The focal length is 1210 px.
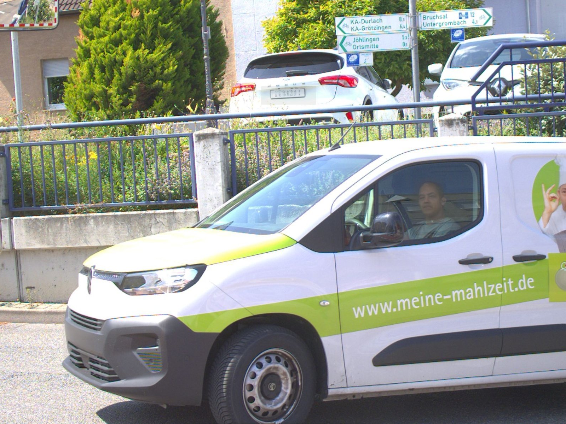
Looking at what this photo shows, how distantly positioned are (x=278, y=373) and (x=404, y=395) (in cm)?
86

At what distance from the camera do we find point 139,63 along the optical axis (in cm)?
2833

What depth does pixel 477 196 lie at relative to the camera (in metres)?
7.90

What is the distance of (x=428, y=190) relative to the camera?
8.89 metres

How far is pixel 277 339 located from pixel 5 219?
7.05 meters

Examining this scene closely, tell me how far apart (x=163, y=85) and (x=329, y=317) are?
21954mm

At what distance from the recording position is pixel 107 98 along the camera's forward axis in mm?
28930

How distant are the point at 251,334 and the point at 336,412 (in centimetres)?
75

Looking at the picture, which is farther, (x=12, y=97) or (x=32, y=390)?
(x=12, y=97)

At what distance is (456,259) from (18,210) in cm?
727

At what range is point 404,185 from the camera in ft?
24.1

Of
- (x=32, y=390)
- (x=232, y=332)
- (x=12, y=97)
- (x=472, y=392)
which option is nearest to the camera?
(x=232, y=332)

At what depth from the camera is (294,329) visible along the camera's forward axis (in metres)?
7.05

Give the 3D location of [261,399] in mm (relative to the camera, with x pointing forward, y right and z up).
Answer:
(6834, -119, -1048)

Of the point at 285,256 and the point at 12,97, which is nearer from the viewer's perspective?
the point at 285,256

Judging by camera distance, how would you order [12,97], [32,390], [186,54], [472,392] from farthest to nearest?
[12,97], [186,54], [32,390], [472,392]

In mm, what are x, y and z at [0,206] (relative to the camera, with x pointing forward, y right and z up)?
(13288, -3100, 63)

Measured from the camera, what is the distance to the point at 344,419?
7275 mm

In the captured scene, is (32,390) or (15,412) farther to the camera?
(32,390)

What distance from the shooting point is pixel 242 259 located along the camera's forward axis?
692 centimetres

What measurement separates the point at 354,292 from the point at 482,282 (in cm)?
84

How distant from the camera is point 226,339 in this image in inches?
270

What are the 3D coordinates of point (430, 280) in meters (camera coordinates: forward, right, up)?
(7.28, 0.89, -0.40)
